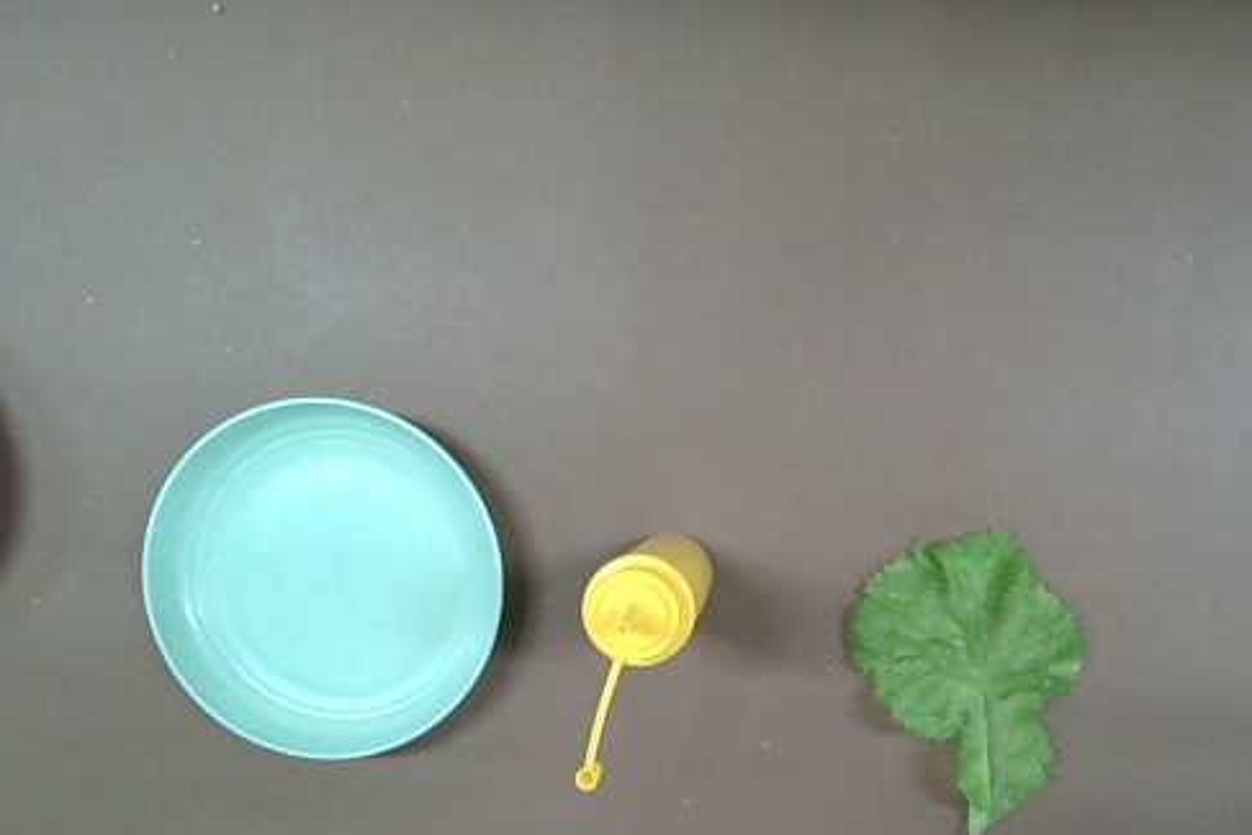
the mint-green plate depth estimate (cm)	56
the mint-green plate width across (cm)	20
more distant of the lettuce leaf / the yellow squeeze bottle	lettuce leaf
